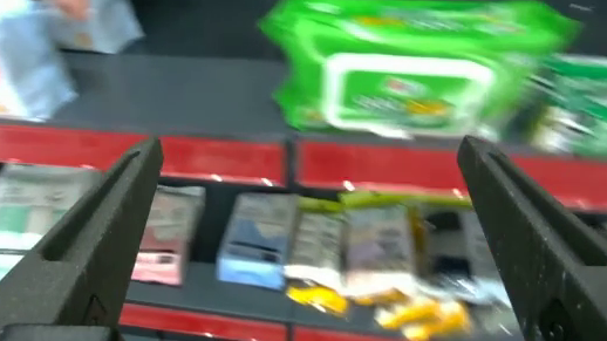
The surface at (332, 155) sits 0.34 m from the camera.
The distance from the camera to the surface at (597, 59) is 0.37 m.
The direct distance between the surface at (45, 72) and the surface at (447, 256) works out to 0.63 m.
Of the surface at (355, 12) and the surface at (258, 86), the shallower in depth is the surface at (355, 12).
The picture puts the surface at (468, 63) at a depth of 0.28 m.
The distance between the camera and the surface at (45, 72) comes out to 0.37 m.
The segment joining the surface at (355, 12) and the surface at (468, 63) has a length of 0.09 m.
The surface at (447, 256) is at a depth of 0.66 m.
